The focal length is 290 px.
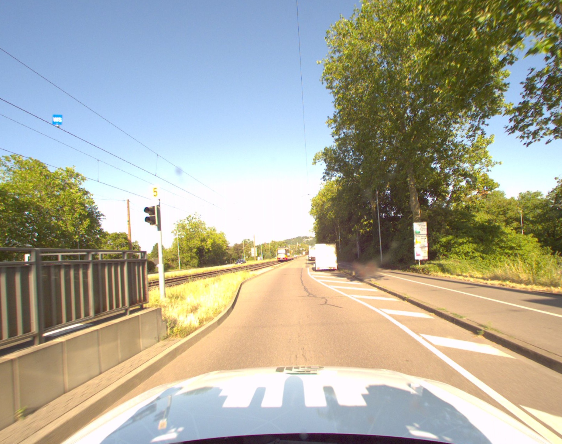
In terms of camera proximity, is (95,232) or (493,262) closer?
(493,262)

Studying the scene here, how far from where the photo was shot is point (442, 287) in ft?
34.0

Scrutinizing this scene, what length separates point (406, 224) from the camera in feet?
71.3

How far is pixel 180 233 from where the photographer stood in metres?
73.4

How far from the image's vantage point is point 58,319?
3.27 meters

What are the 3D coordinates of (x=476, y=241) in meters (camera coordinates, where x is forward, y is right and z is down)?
(16.45, 11.36, 1.13)

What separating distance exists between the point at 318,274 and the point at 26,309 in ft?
68.9

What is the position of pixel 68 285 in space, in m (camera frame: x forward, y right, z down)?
(3.43, -2.41, 0.73)

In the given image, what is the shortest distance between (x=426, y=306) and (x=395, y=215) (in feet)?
109

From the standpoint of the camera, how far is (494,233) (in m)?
16.5

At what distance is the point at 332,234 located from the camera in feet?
214

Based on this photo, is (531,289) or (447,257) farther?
(447,257)

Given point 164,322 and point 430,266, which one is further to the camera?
point 430,266

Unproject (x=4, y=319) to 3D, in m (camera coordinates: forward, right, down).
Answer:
(2.71, -2.48, 0.87)

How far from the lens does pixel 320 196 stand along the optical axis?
57012 millimetres

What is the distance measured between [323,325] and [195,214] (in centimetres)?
7432

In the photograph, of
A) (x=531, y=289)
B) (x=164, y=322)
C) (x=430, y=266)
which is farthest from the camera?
(x=430, y=266)

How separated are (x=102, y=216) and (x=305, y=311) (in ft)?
124

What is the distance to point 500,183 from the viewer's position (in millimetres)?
23623

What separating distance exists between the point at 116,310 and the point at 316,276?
17296 millimetres

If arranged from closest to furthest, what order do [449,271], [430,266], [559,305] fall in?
[559,305] → [449,271] → [430,266]

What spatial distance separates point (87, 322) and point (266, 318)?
13.3 ft

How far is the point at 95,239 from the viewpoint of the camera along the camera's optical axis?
3889 centimetres
